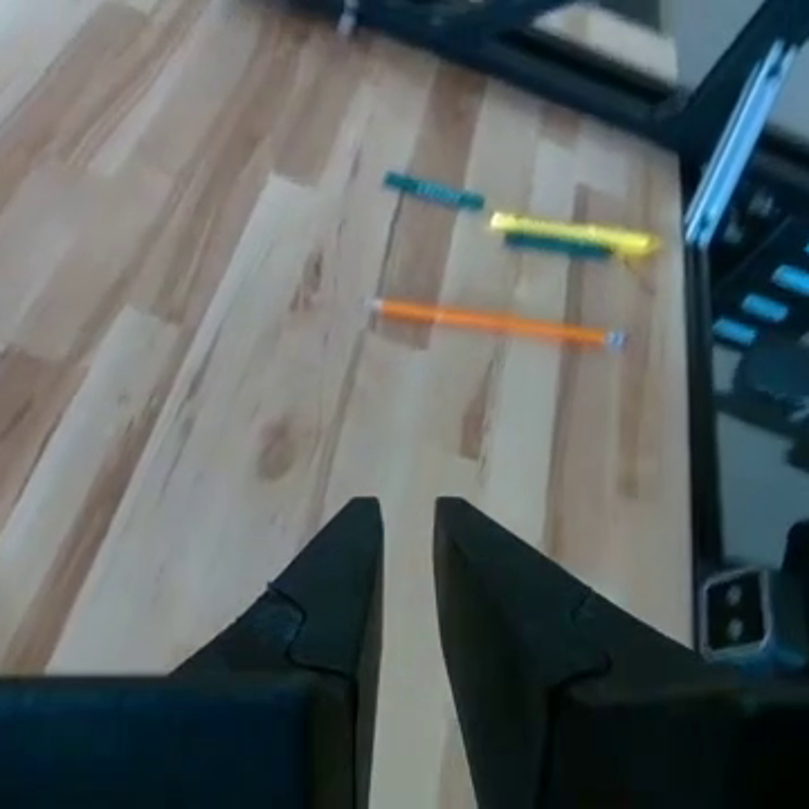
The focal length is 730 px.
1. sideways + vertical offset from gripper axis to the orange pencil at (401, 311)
It's 2.2 centimetres right and 4.3 centimetres down.
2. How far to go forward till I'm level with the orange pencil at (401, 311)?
Around 36.0 centimetres forward.
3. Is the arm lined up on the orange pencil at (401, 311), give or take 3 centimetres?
No
